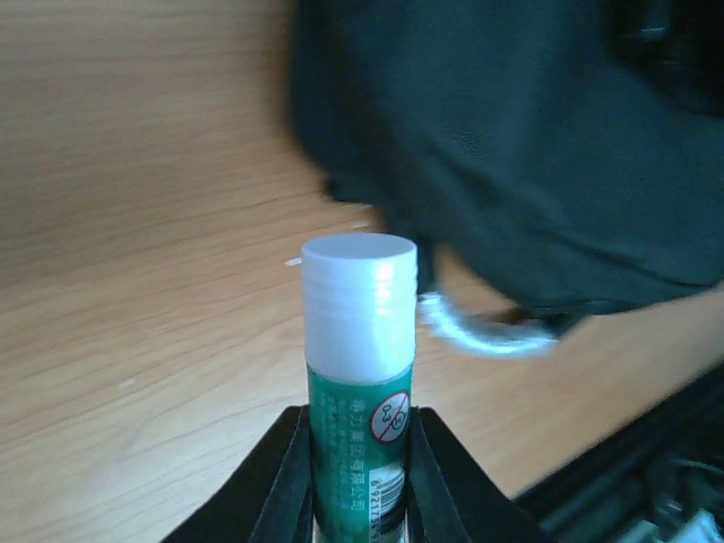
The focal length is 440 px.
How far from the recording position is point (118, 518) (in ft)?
0.623

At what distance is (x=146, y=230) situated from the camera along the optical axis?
0.196m

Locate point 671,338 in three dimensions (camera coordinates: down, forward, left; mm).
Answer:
(54, 366, -262)

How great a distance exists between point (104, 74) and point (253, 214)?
87mm

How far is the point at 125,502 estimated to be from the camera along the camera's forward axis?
19.1 cm

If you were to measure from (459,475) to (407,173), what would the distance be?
0.125m

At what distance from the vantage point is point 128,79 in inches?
7.61

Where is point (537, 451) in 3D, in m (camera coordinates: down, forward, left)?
(0.121, 0.298, -0.122)

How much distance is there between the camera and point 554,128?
20.6 cm

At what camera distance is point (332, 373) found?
7.3 cm

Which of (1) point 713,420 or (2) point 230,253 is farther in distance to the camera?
(1) point 713,420

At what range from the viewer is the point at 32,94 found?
17.8 centimetres

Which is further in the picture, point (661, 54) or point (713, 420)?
point (713, 420)

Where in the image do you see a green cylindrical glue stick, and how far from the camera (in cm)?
(360, 339), 7.1 cm

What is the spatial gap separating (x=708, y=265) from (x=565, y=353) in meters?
0.101

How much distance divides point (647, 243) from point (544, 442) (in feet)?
0.491

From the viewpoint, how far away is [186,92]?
20.4cm

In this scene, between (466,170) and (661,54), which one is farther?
(661,54)
